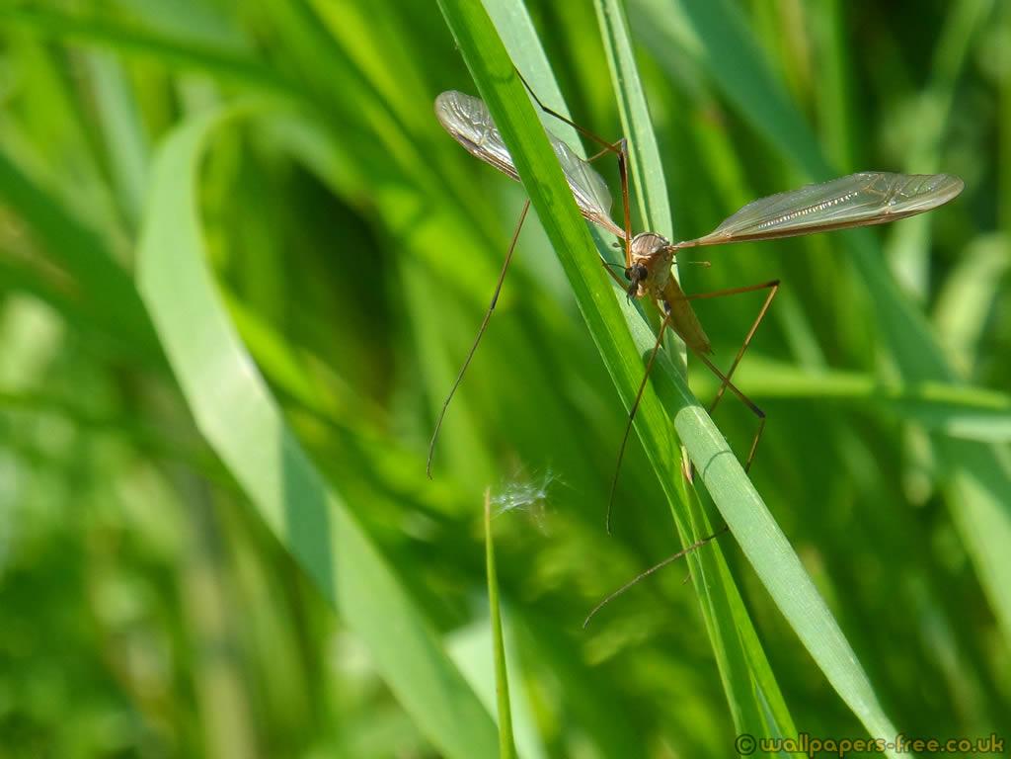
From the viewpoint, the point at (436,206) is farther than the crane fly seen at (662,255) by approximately 1.2 inches.
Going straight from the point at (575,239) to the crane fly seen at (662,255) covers 0.7 inches.
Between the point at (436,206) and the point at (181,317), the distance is 1.2 inches.
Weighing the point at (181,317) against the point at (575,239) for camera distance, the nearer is the point at (575,239).
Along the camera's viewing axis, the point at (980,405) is 4.3 inches out.
